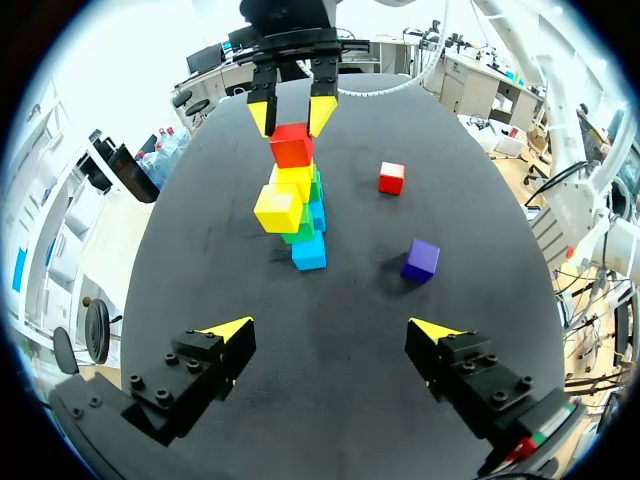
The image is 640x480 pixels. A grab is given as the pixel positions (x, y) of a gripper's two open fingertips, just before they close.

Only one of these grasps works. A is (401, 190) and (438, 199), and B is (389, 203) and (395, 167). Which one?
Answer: B

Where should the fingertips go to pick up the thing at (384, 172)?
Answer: [[372, 179], [409, 187]]

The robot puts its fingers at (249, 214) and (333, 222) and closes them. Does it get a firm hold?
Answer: Yes

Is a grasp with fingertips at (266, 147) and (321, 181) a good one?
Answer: Yes

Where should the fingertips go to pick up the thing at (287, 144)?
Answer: [[252, 177], [333, 170]]

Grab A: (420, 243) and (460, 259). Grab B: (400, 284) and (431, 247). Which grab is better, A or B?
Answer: B

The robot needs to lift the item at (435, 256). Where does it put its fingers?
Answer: [[395, 256], [438, 273]]

